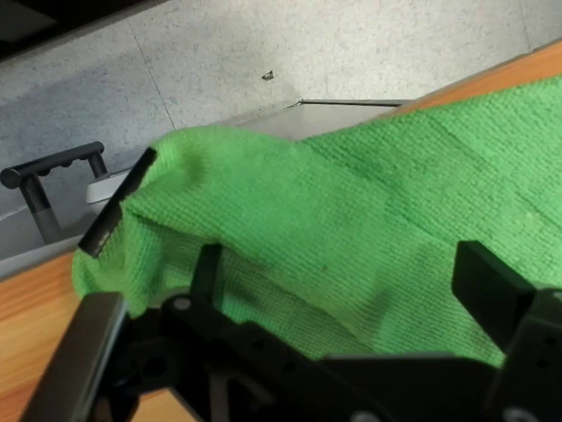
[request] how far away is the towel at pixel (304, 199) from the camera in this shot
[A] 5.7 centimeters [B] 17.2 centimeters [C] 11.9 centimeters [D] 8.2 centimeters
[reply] [B] 17.2 centimeters
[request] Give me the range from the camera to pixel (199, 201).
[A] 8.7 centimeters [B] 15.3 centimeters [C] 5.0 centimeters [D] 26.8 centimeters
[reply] [B] 15.3 centimeters
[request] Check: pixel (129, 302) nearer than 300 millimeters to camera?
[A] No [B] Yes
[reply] [B] Yes
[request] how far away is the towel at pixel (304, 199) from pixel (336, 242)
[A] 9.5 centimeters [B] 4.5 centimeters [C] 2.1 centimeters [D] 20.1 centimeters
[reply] [C] 2.1 centimeters
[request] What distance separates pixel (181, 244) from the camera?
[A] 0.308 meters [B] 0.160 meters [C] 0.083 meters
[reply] [B] 0.160 meters
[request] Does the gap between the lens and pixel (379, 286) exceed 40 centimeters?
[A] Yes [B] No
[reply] [B] No
